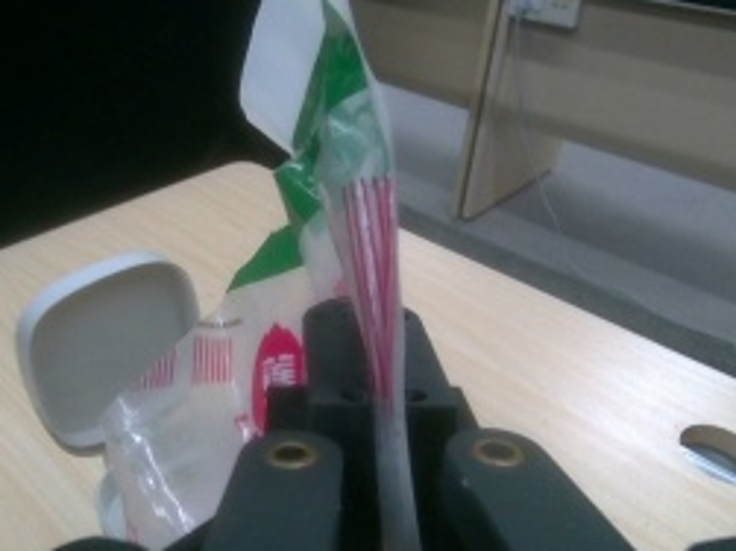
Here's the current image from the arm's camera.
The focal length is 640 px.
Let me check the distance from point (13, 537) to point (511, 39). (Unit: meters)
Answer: 1.725
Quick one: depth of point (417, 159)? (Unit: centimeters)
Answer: 246.6
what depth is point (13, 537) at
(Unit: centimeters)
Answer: 32.0
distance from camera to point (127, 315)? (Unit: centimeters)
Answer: 24.2
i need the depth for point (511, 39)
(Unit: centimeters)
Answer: 176.1
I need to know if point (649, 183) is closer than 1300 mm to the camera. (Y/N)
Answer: N.
